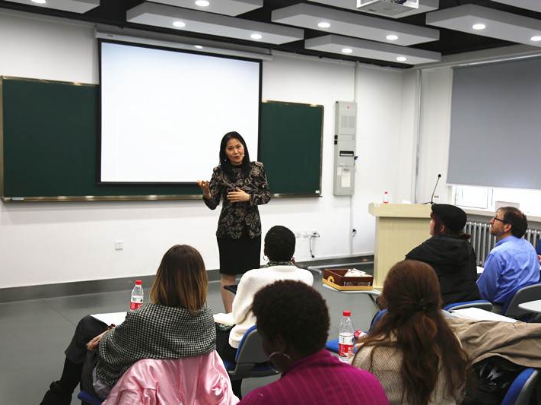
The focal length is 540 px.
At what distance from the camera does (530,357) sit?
81.4 inches

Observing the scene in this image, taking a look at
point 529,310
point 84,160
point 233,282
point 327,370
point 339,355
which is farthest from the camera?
point 84,160

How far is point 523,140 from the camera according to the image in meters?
7.02

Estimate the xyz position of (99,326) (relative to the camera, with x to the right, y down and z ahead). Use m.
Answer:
(-0.87, 0.63, 2.78)

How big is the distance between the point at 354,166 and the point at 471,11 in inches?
126

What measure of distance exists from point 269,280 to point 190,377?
2.65ft

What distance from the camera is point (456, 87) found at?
792cm

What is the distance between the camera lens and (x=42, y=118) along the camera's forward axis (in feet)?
19.0

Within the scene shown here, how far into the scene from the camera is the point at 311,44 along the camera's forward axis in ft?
23.0

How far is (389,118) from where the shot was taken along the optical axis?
8.56 m

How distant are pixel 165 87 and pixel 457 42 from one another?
13.6 ft

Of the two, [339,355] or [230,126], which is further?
[230,126]

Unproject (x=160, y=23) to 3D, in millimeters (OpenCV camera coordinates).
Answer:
(-1182, -1930, 5906)

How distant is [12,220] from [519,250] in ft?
16.0

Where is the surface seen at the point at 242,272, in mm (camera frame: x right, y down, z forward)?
(-242, 603, 4698)

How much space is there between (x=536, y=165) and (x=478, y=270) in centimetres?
336

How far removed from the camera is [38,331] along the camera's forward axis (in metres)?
4.87

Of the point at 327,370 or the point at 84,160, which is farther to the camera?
the point at 84,160

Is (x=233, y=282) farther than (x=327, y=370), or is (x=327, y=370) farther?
(x=233, y=282)

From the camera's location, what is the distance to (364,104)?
27.0 ft

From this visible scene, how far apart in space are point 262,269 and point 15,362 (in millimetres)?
2278

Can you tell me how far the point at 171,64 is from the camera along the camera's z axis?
257 inches

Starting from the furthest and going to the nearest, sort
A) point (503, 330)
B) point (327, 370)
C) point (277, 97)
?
point (277, 97), point (503, 330), point (327, 370)
